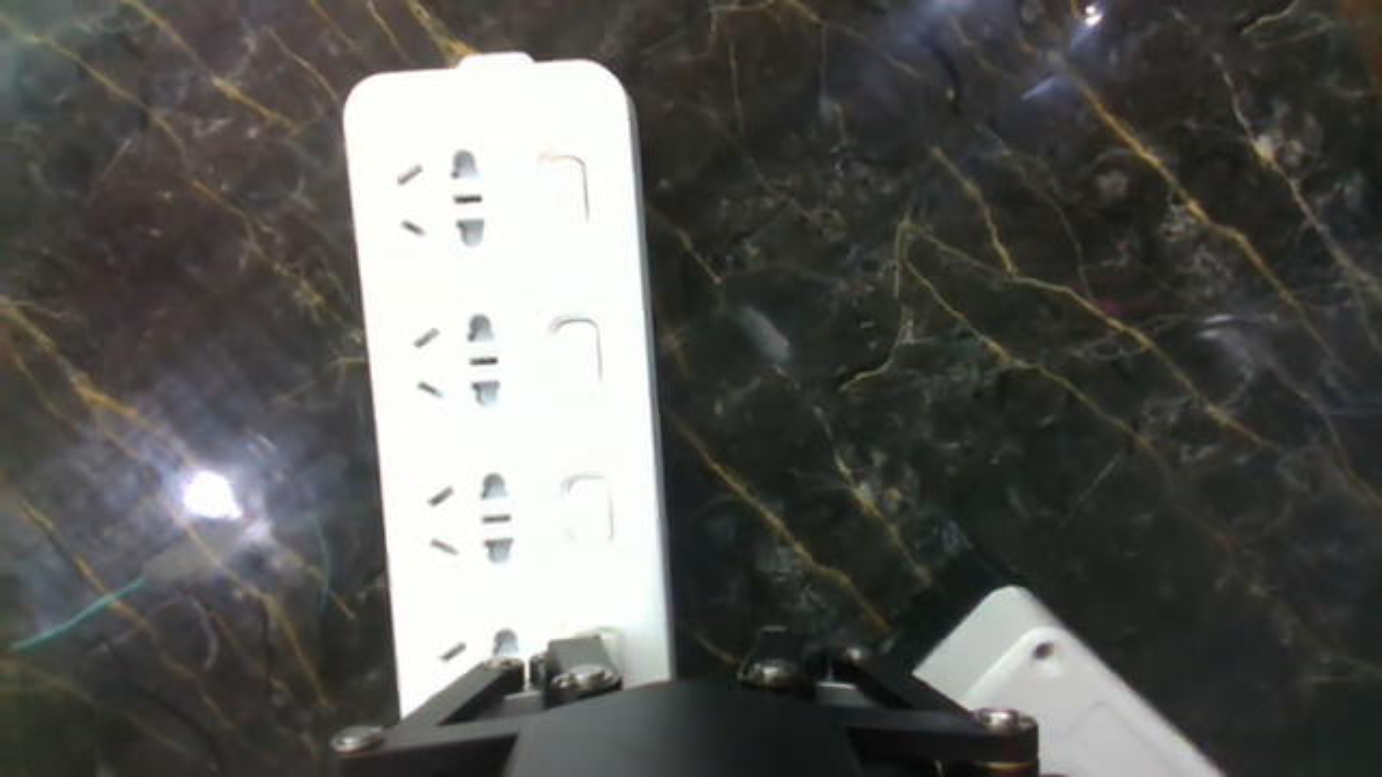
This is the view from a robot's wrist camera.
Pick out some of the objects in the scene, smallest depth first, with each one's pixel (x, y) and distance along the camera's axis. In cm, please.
1. white plastic object: [1009, 652], 21.6 cm
2. white plastic object: [497, 199], 24.6 cm

